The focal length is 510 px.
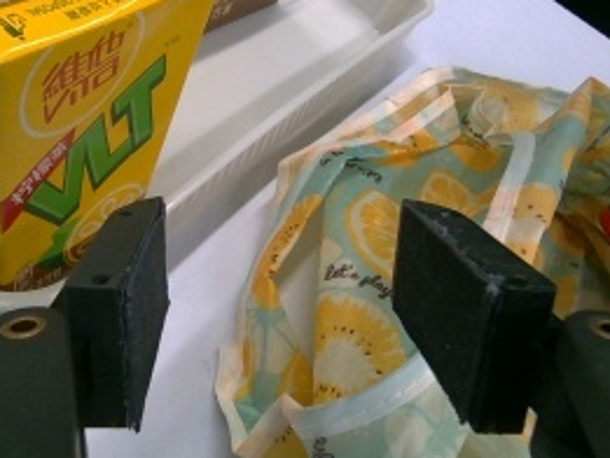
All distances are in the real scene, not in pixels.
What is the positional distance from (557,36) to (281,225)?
38.9cm

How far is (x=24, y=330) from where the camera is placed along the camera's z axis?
0.07 metres

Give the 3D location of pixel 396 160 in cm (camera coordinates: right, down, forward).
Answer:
(3.7, -2.9, 22.1)

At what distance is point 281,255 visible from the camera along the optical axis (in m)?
0.17

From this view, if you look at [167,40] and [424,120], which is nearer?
[167,40]

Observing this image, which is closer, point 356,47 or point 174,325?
point 174,325

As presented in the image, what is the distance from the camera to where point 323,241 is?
0.587ft

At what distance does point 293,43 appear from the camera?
0.30 metres

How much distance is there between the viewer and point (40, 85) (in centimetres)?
9.2

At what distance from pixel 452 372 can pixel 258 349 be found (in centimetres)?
9.9

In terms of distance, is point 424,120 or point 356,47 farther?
point 356,47

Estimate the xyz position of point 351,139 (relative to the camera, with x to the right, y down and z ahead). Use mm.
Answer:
(20, -41, 235)

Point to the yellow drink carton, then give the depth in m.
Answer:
(26,92), 0.090 m

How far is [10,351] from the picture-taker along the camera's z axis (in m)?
0.06

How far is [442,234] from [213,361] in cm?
11.8

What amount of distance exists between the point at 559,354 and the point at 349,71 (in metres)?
0.20

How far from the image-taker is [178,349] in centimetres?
17.9

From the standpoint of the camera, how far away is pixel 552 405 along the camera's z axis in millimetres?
73
